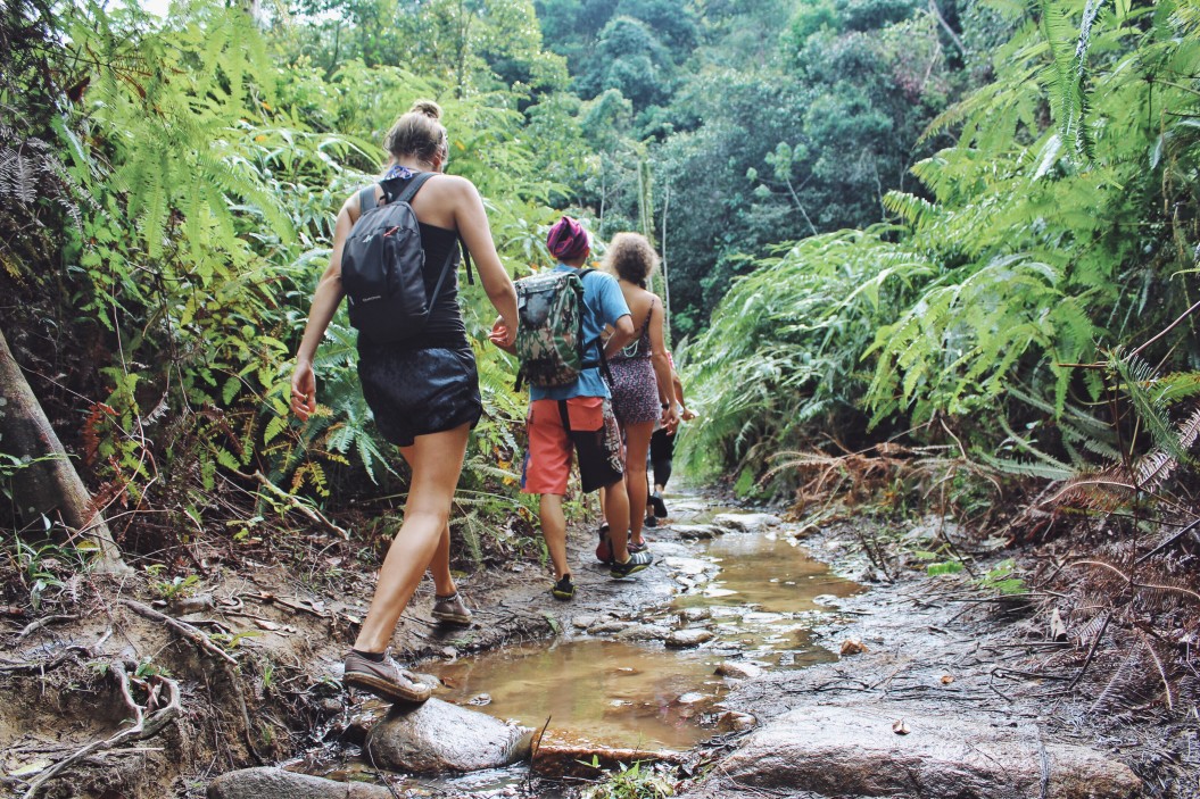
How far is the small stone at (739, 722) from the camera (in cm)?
243.8
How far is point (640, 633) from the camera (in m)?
3.580
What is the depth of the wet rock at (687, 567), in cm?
517.2
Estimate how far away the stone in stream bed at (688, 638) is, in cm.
339.5
